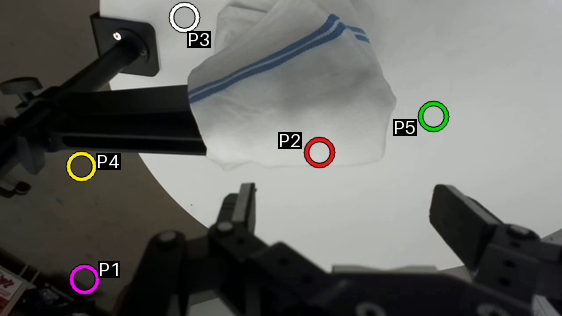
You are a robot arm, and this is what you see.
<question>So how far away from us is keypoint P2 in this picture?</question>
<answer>About 24.5 cm.</answer>
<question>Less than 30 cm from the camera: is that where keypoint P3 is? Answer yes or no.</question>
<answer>No.</answer>
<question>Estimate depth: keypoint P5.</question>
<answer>About 50.1 cm.</answer>
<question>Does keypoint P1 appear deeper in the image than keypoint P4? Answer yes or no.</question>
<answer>Yes.</answer>
